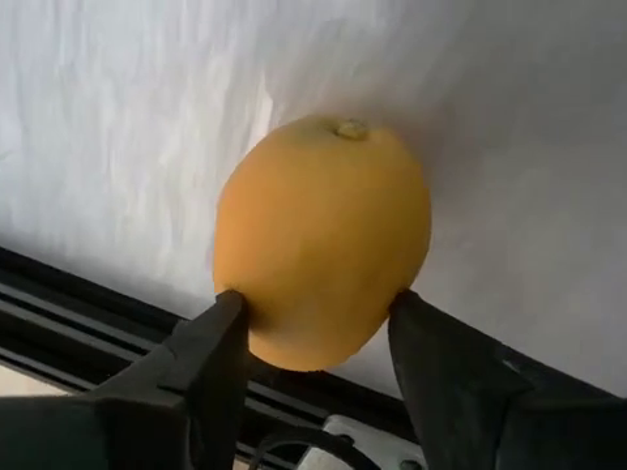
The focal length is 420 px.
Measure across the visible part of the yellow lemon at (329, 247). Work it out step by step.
True size: about 5.0 cm
Opposite edges: (231, 176), (395, 295)
Size in the image = sqrt((395 - 231)^2 + (295 - 176)^2) = 203 px
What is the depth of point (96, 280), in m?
0.210
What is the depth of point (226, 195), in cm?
10.8
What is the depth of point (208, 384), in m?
0.067
